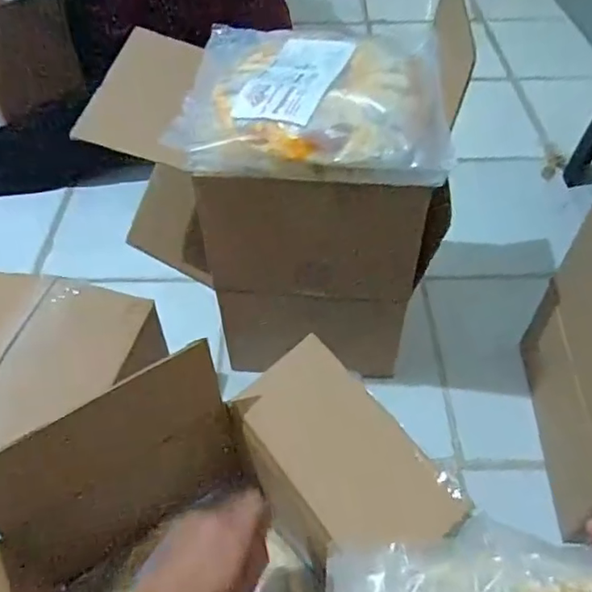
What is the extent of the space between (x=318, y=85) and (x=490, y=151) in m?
0.952

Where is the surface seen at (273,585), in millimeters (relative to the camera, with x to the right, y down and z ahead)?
(-22, 287, 548)

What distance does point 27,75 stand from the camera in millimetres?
1026

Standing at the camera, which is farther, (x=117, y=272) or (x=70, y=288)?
(x=117, y=272)

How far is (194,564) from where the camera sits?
396 mm

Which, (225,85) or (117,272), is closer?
(225,85)

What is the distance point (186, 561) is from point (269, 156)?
0.323 metres

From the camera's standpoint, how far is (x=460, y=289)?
88.6 cm

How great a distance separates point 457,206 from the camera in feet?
4.051

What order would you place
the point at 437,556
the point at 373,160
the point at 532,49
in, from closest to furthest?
the point at 437,556 → the point at 373,160 → the point at 532,49

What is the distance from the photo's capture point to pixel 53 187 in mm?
1090

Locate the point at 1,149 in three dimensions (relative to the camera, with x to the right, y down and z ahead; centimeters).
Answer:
(-55.3, -27.5, 103.4)

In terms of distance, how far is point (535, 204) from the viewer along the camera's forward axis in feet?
3.706

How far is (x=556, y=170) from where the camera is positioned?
3.537 ft

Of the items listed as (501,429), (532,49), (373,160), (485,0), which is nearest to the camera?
(373,160)

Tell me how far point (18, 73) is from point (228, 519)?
958 mm

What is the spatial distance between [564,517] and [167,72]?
0.653 metres

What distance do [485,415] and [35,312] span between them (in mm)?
564

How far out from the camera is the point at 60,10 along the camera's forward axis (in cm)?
101.4

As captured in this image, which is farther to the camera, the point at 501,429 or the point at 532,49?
the point at 532,49

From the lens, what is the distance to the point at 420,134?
469mm

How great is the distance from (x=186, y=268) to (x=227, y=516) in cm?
31.4

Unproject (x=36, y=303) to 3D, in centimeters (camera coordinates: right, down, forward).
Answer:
(-28.3, 0.8, 60.0)
